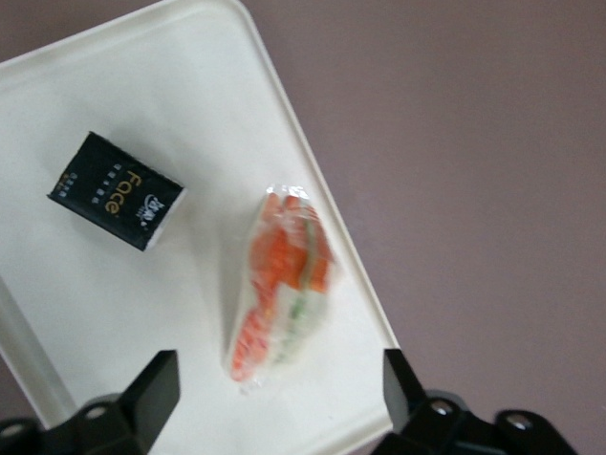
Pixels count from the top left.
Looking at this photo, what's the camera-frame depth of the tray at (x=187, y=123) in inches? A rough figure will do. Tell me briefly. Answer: Roughly 11 inches from the viewpoint.
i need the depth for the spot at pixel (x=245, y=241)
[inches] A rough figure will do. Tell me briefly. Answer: About 12 inches.
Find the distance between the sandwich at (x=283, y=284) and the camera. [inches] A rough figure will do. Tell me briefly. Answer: 8 inches or so.
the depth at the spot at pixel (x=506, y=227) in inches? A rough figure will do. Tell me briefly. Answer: Looks like 13 inches.
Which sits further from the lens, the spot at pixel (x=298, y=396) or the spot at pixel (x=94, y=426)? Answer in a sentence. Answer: It would be the spot at pixel (x=298, y=396).
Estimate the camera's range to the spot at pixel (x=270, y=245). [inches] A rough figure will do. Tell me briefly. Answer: Maybe 8 inches.
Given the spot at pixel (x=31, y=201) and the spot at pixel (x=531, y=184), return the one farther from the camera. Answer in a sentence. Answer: That would be the spot at pixel (x=531, y=184).
